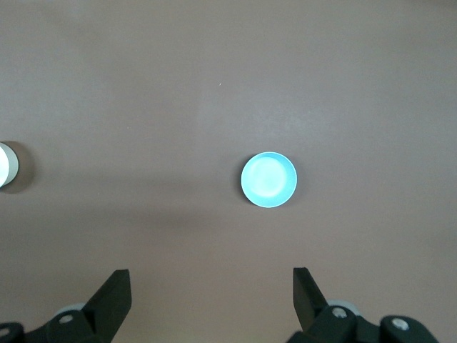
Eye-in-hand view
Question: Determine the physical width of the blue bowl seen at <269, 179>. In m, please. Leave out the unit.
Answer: 0.125

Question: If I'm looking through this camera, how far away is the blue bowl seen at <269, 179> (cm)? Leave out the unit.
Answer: 63.0

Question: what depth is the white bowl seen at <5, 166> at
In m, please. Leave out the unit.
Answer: 0.580

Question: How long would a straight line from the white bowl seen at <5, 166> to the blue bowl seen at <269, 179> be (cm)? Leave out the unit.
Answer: 56.9

